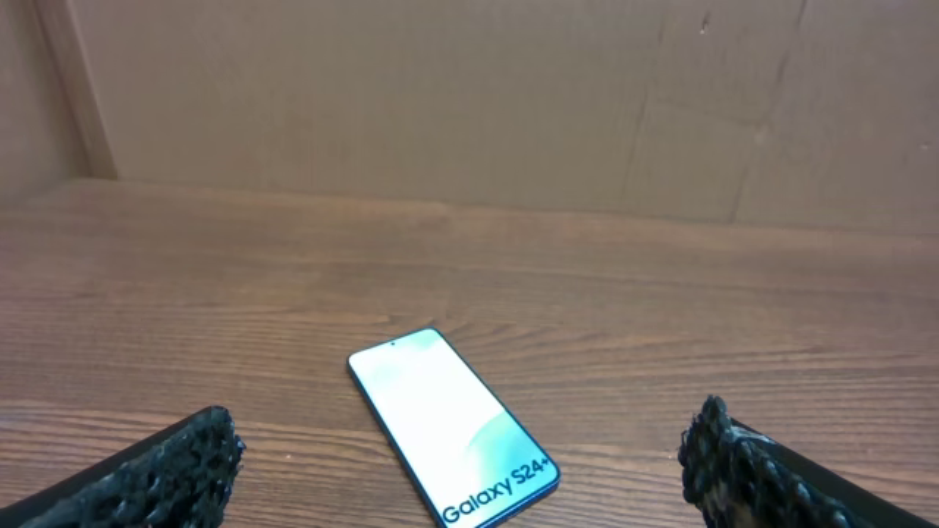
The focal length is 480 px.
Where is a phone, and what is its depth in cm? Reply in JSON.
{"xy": [480, 468], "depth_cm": 27.1}
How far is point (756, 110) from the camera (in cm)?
55.5
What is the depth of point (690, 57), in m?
0.531
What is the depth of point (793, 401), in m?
0.343
